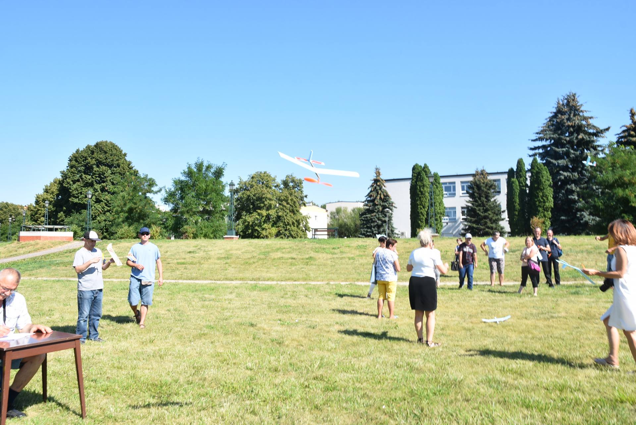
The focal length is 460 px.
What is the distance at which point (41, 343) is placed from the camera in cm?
420

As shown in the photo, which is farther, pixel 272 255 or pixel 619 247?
pixel 272 255

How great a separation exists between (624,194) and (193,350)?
2828cm

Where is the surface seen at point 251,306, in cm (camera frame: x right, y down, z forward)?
(-178, 252, 1234)

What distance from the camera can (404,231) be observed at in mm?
65812

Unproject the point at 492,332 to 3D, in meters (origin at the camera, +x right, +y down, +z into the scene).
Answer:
(3.18, 2.18, 8.38)

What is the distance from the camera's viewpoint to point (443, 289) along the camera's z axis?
612 inches

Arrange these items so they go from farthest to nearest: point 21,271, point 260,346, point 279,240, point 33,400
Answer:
point 279,240, point 21,271, point 260,346, point 33,400

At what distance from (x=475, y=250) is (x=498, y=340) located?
8090mm

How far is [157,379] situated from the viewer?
225 inches

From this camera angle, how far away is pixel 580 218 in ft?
144

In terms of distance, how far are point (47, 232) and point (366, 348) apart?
43752 mm

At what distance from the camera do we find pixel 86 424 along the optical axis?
4.34 meters

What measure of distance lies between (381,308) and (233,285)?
938 cm

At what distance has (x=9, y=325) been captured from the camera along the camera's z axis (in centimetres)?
467

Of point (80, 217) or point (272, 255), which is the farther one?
point (80, 217)

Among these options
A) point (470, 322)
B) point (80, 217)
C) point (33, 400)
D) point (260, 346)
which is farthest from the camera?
point (80, 217)

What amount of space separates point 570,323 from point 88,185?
198ft

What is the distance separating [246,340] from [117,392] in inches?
115

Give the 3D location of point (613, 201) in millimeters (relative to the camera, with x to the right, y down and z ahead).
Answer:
(18219, -653, 28250)

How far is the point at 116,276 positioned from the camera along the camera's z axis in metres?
22.5

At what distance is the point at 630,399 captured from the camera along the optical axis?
4539mm

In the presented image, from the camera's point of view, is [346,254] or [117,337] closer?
[117,337]
